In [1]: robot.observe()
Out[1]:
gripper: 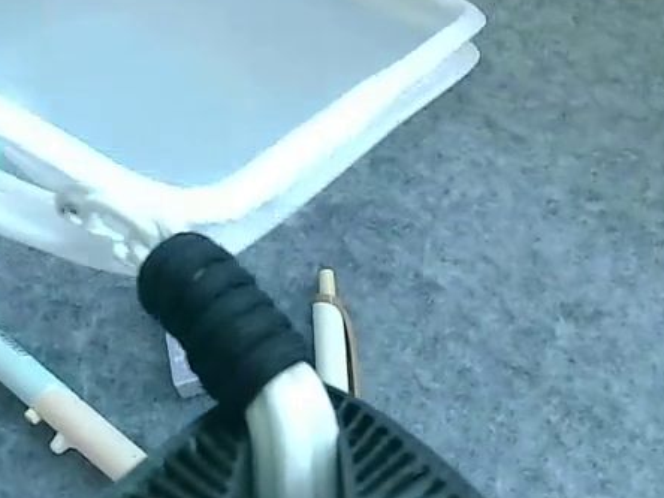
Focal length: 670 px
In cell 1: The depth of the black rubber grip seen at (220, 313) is 109mm.
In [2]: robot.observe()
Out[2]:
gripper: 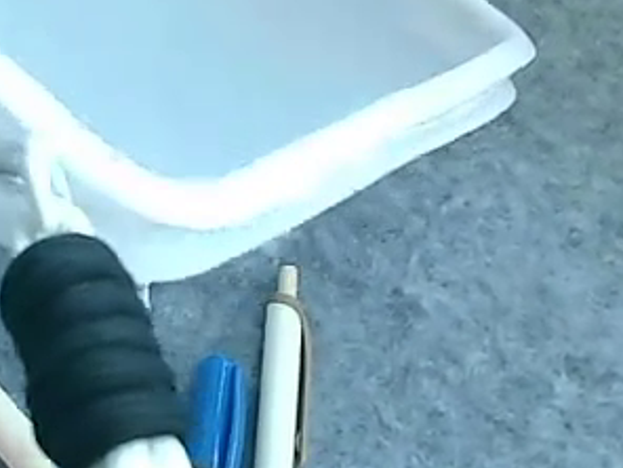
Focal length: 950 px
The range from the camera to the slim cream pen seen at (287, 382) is 266mm.
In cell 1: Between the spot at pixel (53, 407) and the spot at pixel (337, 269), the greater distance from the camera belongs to the spot at pixel (337, 269).
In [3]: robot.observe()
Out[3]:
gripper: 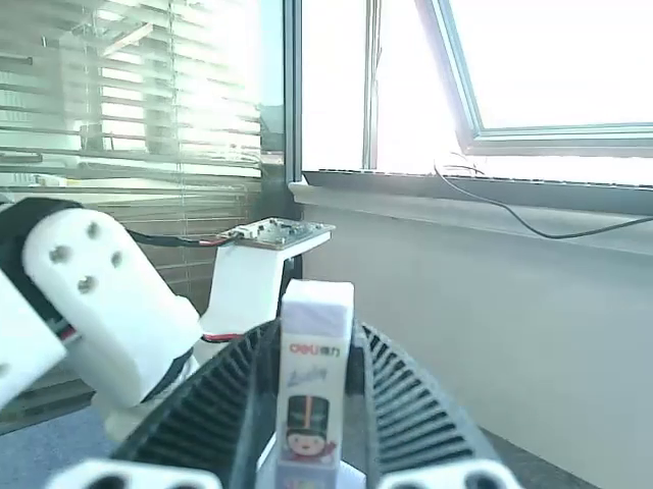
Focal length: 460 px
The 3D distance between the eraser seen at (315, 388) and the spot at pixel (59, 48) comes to 672mm.
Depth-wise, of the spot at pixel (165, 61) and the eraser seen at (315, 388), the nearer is the eraser seen at (315, 388).
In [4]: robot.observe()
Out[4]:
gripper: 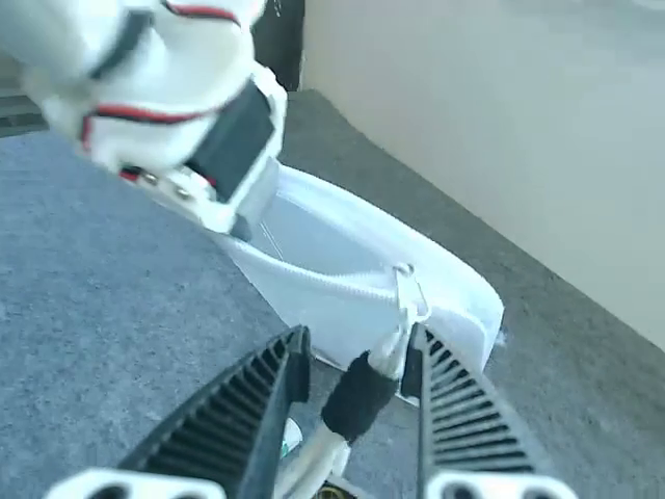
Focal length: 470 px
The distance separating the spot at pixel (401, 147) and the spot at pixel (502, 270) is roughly 228mm.
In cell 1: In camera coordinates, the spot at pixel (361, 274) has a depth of 252mm.
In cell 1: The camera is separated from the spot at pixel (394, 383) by 232mm.
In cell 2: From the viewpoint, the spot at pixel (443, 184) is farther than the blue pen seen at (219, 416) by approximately 58mm.
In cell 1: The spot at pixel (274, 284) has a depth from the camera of 249mm.
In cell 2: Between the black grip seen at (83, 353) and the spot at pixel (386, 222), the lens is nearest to the black grip seen at (83, 353).
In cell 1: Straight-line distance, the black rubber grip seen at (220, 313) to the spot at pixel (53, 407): 134mm.
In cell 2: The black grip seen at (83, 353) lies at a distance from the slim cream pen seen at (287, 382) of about 160mm.
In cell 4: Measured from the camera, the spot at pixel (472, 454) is 82mm away.
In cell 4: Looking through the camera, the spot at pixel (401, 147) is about 623mm away.
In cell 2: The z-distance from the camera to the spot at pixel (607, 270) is 311mm.
